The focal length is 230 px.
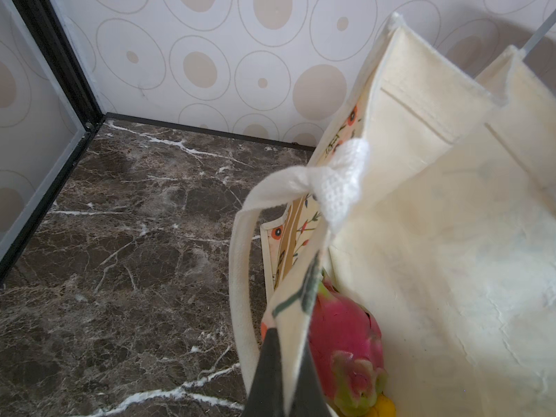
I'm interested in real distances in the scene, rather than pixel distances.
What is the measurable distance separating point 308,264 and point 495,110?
0.420 ft

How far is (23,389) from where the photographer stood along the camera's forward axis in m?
0.24

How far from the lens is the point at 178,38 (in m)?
0.38

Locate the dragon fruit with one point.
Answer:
[343,332]

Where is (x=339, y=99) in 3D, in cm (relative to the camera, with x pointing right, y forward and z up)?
(12.3, 46.4, 20.2)

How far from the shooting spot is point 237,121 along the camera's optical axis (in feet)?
1.64

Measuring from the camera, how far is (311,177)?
0.273 ft

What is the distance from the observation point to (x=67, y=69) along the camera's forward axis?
0.39 metres

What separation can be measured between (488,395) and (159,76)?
1.942 ft

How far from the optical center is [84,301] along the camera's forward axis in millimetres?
286

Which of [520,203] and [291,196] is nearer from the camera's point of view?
[291,196]

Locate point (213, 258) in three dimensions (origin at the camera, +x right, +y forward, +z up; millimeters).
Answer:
(-93, 341, -68)

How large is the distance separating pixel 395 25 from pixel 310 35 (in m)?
0.32

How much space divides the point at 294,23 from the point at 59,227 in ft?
1.45

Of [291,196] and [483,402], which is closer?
[291,196]

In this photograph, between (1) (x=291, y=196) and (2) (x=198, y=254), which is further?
(2) (x=198, y=254)

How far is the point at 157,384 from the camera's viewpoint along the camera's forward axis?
257 millimetres

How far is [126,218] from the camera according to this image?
0.35 meters
